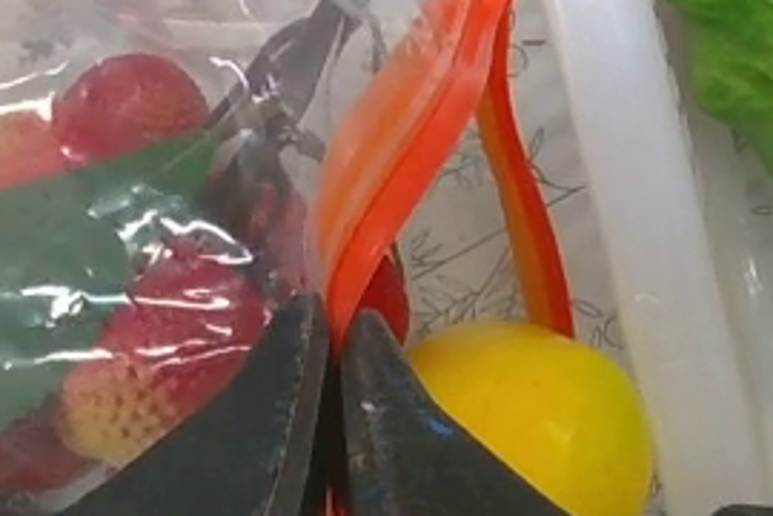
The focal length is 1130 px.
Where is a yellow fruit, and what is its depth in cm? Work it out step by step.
Location: (533, 394)
Edge pixels: (460, 327), (648, 486)
Size in pixels = sqrt((648 - 460)**2 + (486 - 327)**2) = 246 px
Actual size ~ 4.5 cm
Depth = focal length * actual size / size in pixels = 1130 * 4.5 / 246 = 20.7 cm
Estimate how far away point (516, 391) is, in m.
0.197
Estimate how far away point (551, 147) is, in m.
0.290
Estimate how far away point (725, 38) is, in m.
0.227
